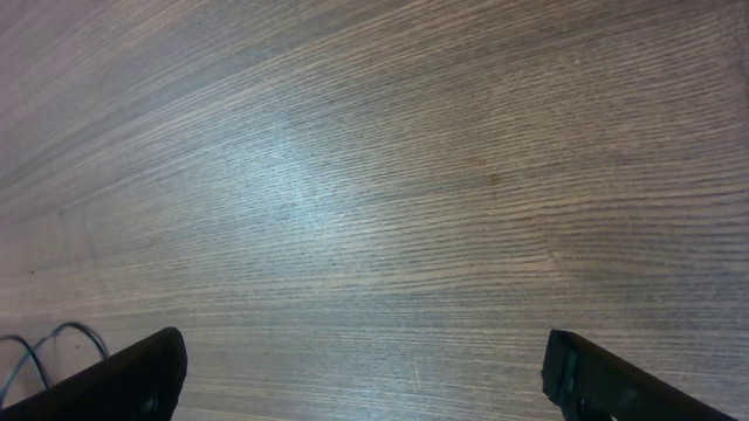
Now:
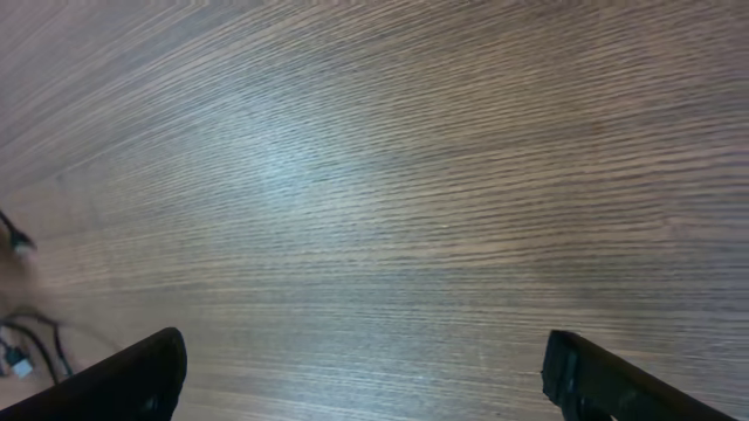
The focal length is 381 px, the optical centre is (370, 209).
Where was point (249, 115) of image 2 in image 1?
[226, 162]
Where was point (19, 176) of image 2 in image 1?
[25, 211]
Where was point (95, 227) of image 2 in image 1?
[91, 258]
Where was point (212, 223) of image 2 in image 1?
[193, 255]
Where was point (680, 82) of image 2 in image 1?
[553, 145]
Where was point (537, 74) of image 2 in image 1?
[449, 135]
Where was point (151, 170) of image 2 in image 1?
[142, 207]
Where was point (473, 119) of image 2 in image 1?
[402, 170]
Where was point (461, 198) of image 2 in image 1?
[395, 235]
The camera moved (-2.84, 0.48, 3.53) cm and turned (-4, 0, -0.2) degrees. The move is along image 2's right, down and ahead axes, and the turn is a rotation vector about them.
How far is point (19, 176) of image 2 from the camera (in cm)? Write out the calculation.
Same point in image 1: (25, 211)
Lens distortion: small
With the camera's turn undone = (25, 211) rotated by (4, 0, 0.2) degrees = (24, 183)
Disparity in y = 183 − 176 = 7 px, too small to triangulate
Depth ≈ 34.0 cm
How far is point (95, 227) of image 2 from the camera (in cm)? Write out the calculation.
Same point in image 1: (91, 258)
Lens distortion: small
With the camera's turn undone = (91, 258) rotated by (4, 0, 0.2) degrees = (93, 230)
Disparity in y = 230 − 227 = 3 px, too small to triangulate
Depth ≈ 30.1 cm
